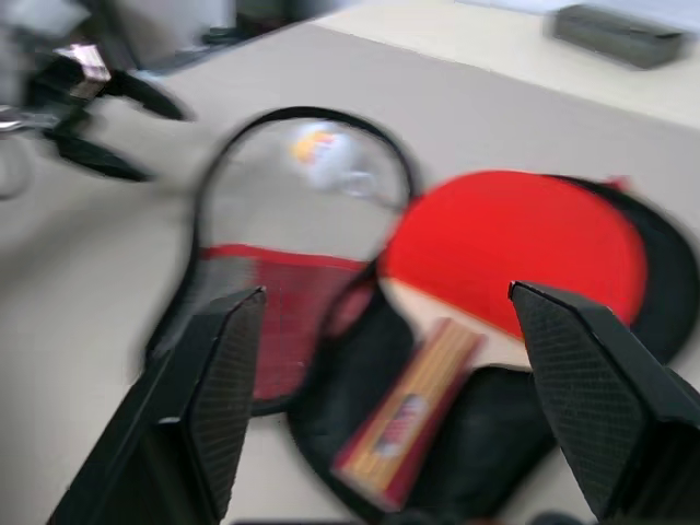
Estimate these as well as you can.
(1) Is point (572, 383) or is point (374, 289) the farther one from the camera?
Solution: Point (374, 289).
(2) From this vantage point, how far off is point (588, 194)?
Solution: 28.9 centimetres.
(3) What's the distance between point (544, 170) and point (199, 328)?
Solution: 33.5 centimetres.
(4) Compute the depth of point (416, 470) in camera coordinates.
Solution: 17.9 centimetres.
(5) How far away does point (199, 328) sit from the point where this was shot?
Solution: 7.5 centimetres.
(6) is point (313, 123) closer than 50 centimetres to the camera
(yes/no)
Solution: Yes.
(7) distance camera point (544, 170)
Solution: 34.2 centimetres.
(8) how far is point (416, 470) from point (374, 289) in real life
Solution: 10.7 centimetres.
